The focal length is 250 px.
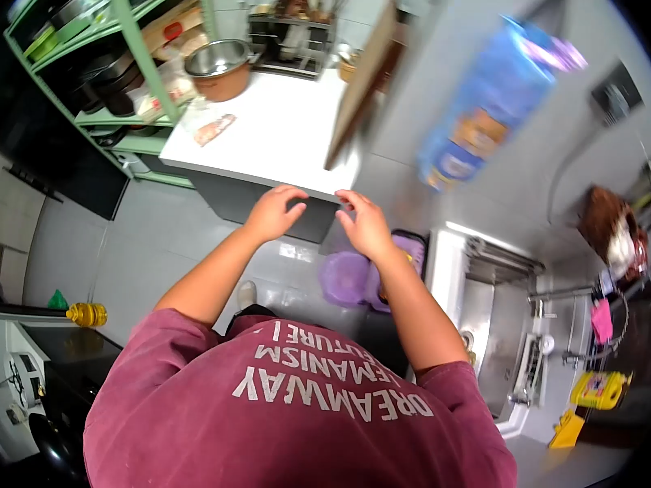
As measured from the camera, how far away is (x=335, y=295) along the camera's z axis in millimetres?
1131

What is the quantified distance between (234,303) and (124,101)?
114.0 cm

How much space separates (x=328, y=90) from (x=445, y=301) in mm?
794

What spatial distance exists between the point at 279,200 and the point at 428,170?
0.815ft

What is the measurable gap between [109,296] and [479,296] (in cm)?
198.5

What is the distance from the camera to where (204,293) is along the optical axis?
32.5cm

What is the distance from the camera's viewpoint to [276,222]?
16.23 inches

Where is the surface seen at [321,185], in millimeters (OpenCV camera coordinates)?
(-9, -164, 685)

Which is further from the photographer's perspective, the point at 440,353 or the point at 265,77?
the point at 265,77

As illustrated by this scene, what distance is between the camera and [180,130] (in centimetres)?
65.0

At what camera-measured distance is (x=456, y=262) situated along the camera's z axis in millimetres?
687

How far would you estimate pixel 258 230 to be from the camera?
1.291ft

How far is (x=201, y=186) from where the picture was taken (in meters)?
0.93

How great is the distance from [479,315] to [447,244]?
0.44 m

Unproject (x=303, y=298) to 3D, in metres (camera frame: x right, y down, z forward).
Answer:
(-0.124, 0.321, 1.434)

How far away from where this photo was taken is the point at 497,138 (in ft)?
0.73

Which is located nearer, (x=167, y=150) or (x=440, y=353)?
(x=440, y=353)

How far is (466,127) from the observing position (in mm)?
231

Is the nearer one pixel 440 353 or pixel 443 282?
pixel 440 353

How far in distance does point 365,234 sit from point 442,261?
0.40 meters

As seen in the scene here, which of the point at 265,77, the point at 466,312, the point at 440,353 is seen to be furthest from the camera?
the point at 466,312

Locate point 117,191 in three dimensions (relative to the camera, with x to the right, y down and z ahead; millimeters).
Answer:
(-1339, -338, 1173)

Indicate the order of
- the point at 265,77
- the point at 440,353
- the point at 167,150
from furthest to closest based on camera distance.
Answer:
1. the point at 265,77
2. the point at 167,150
3. the point at 440,353
